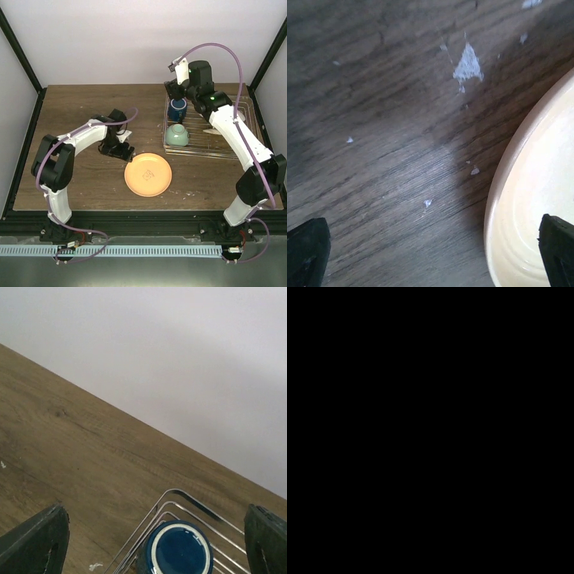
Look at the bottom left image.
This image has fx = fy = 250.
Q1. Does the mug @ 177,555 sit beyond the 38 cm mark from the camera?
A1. no

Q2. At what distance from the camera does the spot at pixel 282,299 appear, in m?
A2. It's 0.280 m away.

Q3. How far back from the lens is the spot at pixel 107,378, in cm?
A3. Approximately 52.3 cm.

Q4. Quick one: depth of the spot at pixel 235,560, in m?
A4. Maybe 0.400 m.

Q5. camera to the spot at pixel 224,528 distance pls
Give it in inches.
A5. I'd estimate 17.0 in.

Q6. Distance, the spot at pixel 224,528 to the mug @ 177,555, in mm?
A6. I'd say 179 mm.

